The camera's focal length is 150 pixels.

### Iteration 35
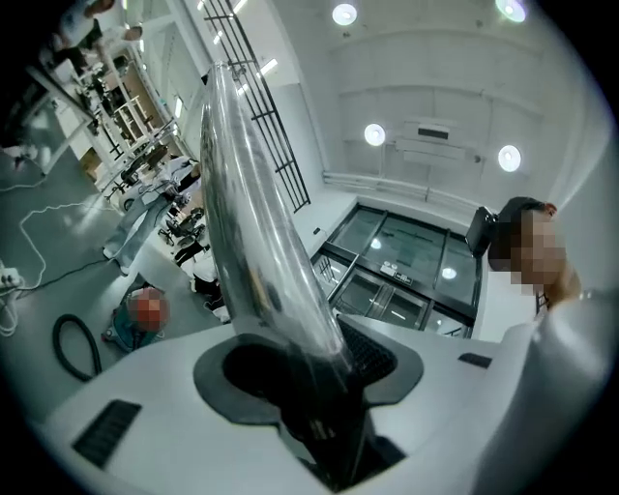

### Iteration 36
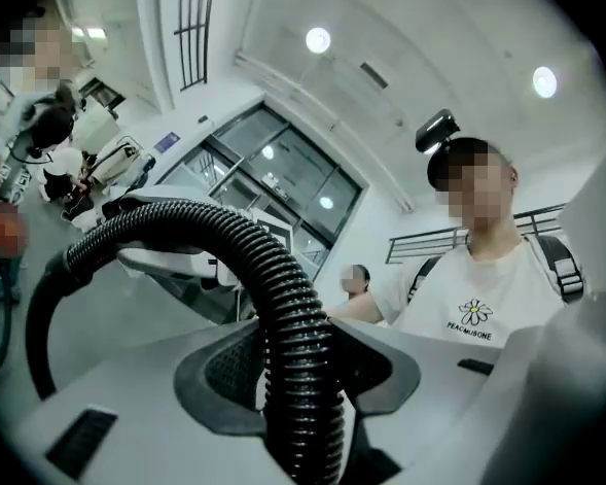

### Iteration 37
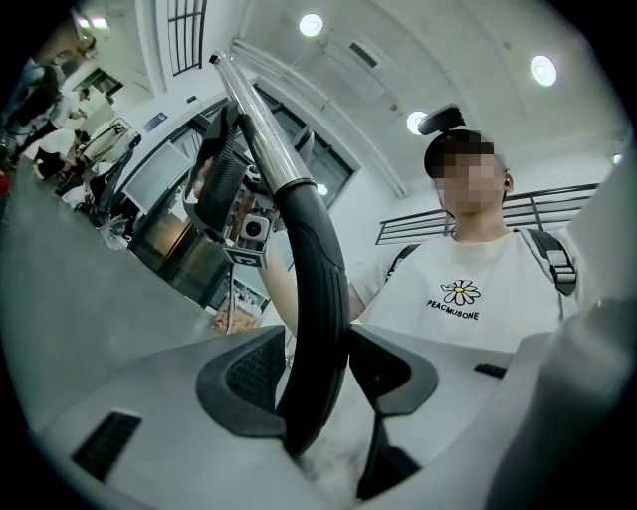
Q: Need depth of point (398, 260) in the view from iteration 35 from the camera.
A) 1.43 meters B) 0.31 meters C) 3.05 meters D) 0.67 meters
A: C
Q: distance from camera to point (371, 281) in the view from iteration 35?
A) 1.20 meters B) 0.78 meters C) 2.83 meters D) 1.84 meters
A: C
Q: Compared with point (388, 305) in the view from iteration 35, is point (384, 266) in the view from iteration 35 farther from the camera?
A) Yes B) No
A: A
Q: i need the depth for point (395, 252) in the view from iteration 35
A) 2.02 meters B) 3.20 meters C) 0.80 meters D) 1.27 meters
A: B
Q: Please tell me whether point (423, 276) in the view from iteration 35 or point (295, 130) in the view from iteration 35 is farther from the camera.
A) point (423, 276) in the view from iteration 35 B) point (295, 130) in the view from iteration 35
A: B
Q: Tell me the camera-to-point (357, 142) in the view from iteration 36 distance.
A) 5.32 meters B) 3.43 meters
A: B
